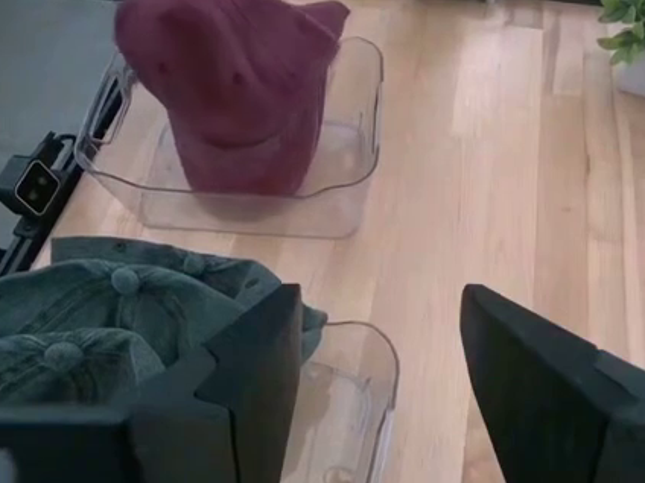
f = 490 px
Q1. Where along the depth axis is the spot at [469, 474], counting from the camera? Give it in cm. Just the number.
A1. 37.9

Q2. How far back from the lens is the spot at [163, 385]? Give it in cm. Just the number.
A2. 6.4

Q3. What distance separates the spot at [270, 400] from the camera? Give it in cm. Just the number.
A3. 8.1

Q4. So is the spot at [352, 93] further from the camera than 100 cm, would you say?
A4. Nope.

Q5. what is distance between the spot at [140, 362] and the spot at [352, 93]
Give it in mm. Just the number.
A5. 411

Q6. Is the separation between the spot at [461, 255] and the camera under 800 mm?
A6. Yep.

